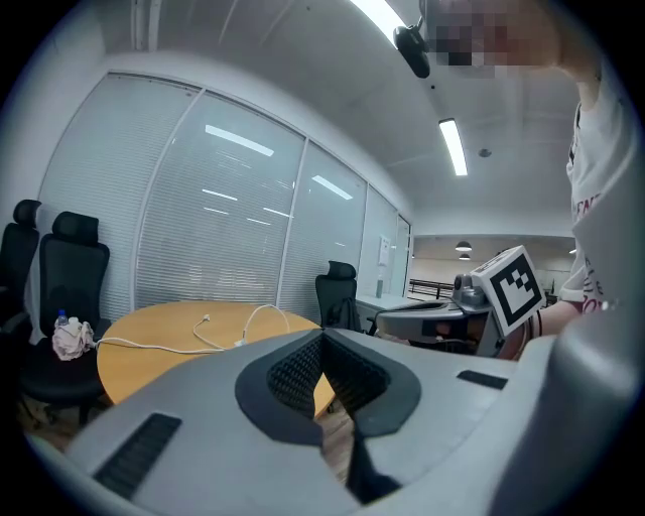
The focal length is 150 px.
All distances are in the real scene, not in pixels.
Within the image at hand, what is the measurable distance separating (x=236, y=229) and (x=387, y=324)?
1153 mm

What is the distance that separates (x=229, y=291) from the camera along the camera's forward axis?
100.3 centimetres

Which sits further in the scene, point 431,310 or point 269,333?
point 269,333

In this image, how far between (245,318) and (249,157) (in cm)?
118.5

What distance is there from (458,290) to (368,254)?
1981mm

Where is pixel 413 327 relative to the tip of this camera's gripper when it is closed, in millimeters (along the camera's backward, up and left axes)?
(-29, -22, -89)

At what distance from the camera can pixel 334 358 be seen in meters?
0.085

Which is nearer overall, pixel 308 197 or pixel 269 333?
pixel 269 333

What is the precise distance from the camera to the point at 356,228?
6.187ft

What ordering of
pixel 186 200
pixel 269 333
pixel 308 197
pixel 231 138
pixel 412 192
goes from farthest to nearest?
pixel 412 192, pixel 308 197, pixel 231 138, pixel 186 200, pixel 269 333

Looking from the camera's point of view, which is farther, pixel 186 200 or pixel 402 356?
pixel 186 200

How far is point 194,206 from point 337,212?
4.397ft

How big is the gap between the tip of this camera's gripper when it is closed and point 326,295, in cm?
121.0

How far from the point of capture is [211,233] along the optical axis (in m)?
0.912

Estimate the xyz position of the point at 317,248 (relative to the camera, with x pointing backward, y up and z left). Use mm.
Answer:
(-1509, 78, 42)

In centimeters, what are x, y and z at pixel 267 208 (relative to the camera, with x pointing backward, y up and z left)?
(-116.6, 39.2, 44.4)

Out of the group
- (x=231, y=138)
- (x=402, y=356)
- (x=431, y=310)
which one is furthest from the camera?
(x=231, y=138)

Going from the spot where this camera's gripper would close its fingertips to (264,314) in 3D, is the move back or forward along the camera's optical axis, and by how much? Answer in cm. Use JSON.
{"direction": "forward", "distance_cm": 77.3}

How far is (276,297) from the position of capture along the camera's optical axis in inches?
49.13

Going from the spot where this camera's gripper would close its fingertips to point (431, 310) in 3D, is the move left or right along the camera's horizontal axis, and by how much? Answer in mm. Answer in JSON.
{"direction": "right", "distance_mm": 115}

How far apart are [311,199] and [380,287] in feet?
4.695

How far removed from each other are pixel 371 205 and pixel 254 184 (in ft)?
5.359

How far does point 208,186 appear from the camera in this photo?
2.842 ft

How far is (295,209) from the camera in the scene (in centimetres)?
132.7

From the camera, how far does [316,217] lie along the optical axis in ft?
4.866

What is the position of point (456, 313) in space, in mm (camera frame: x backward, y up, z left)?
(-118, -58, -134)

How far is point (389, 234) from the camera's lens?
2502 mm
